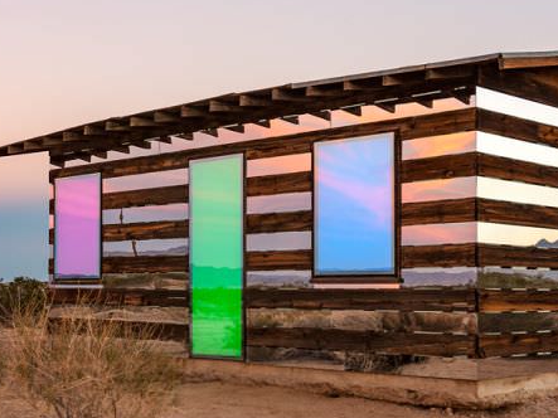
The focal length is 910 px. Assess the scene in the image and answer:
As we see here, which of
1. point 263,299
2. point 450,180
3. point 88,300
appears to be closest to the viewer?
point 450,180

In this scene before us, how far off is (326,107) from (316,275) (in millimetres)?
1979

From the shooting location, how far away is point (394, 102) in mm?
10064

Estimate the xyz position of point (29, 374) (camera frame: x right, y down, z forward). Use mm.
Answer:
(-1785, 1189, 6734)

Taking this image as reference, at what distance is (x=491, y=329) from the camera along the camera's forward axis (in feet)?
30.5

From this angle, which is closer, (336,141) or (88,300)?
(336,141)

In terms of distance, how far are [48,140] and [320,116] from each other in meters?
5.69

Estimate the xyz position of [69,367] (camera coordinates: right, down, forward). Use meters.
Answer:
(-1.45, 1.10, 6.51)

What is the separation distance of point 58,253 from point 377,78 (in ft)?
24.4

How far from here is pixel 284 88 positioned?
417 inches

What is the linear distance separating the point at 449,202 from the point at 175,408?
3.86 metres

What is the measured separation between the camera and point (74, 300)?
1486 centimetres

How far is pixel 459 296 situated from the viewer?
30.4 feet

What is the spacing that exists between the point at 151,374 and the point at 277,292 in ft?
14.6

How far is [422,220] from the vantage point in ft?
31.7

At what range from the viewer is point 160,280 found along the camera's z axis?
517 inches

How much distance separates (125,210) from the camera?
1381 cm

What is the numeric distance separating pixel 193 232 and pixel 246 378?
213 centimetres

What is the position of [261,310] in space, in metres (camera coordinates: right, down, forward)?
(-0.22, 1.29, 11.64)

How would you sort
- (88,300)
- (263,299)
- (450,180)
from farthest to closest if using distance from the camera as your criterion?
1. (88,300)
2. (263,299)
3. (450,180)

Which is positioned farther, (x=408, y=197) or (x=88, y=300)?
(x=88, y=300)

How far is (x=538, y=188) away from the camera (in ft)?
32.7

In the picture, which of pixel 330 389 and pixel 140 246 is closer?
pixel 330 389
